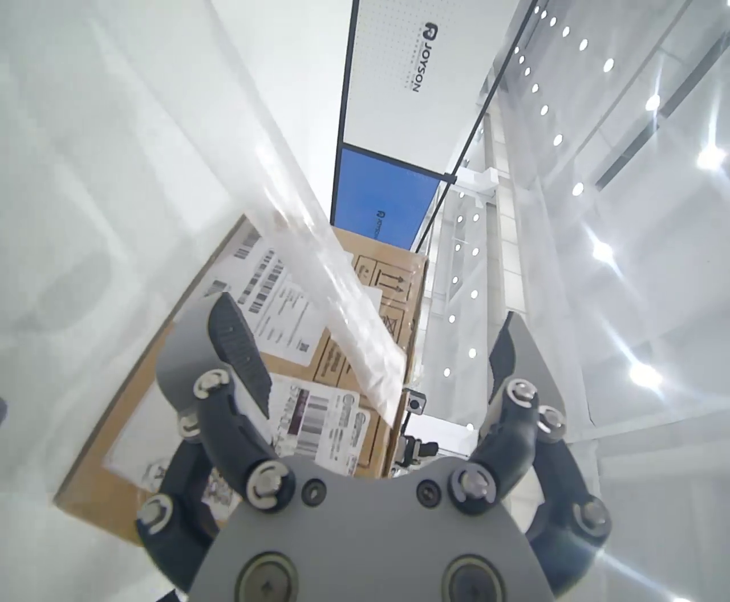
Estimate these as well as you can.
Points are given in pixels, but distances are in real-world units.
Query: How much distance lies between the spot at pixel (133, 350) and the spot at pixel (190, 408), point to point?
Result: 12.2cm.
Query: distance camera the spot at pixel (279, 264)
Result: 20.0cm.
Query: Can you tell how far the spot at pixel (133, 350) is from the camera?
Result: 15.8cm.
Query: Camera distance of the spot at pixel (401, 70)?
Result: 181.7cm.
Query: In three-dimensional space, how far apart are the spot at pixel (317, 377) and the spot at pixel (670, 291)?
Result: 537.4cm.
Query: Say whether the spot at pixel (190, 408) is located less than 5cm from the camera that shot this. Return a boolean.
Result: False
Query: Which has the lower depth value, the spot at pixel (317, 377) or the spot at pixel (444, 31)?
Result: The spot at pixel (317, 377).
